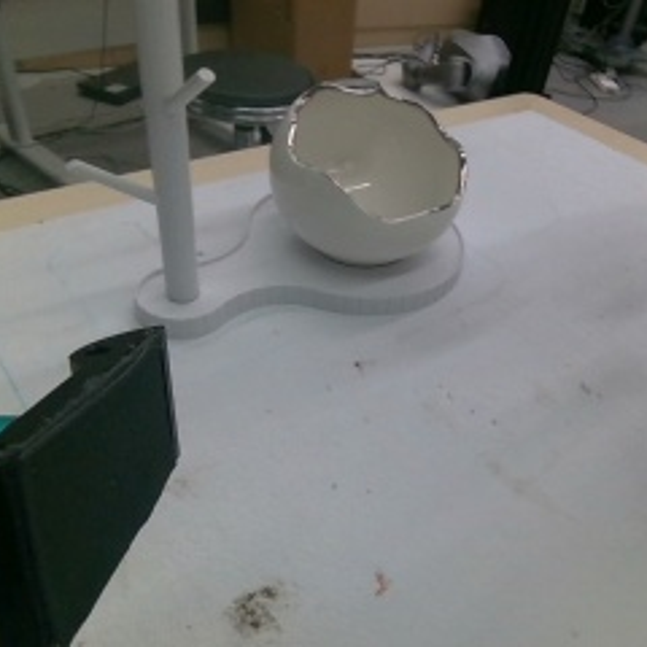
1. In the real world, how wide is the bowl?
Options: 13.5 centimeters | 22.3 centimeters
13.5 centimeters
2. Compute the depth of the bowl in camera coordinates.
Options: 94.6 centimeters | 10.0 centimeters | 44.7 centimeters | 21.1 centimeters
44.7 centimeters
